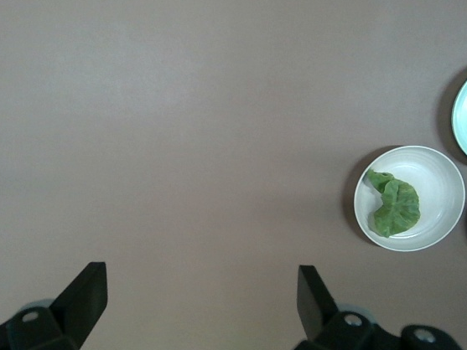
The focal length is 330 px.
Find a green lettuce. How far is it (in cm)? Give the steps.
Location: (398, 213)
Edges: (392, 175), (396, 234)
Size in the image = √((396 - 392)² + (234 - 175)²) = 59 px
Real size ≈ 11.1 cm
Distance from the camera = focal length · real size / size in the image = 330 · 11.1 / 59 = 62.1 cm
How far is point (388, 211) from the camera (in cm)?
58.7
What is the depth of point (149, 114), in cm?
60.2
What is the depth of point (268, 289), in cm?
64.2
